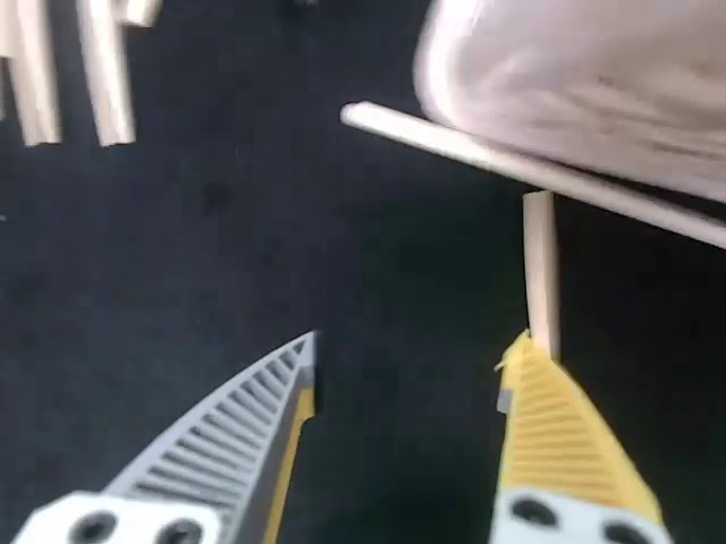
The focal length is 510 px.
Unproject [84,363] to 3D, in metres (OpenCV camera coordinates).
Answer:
(-0.089, 0.033, 0.173)

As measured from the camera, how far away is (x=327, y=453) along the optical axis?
0.588 ft

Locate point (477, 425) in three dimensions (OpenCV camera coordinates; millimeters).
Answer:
(43, 55, 176)

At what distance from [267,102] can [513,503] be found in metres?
0.124

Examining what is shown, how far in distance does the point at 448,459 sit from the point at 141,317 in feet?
0.376

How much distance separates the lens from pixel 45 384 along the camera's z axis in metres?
0.175

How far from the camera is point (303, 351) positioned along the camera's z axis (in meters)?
0.121

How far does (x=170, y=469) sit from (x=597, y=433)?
0.075 metres

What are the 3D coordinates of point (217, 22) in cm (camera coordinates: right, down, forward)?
(-3.8, -7.0, 14.9)

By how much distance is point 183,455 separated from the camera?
0.293ft

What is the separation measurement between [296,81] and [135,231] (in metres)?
0.069

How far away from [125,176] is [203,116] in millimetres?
31

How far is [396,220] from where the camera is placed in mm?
160

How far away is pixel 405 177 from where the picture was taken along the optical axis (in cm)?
15.7

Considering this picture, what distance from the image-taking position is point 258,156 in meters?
0.157

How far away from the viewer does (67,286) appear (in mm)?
167

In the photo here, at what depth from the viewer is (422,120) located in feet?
0.502

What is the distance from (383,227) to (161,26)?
0.286ft
